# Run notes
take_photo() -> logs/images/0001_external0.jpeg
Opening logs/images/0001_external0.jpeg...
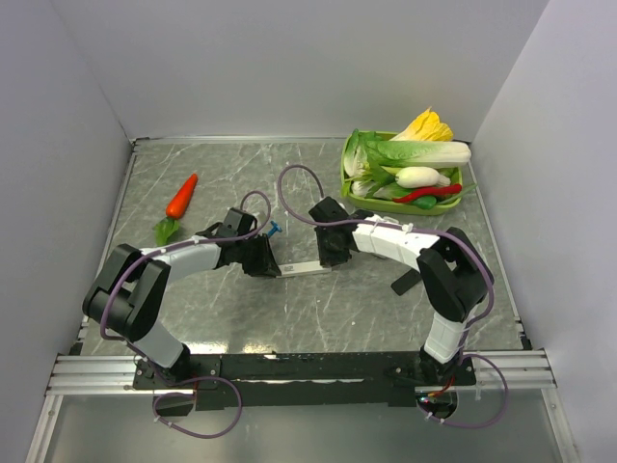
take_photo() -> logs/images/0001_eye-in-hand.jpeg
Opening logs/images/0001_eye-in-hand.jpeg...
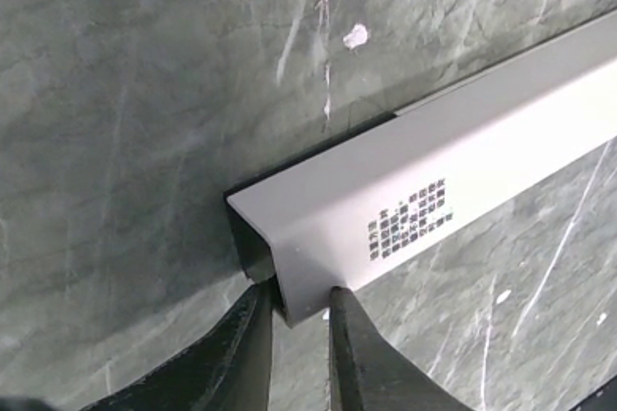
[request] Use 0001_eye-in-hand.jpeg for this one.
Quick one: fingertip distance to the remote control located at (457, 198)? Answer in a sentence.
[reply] It's 4.6 cm.
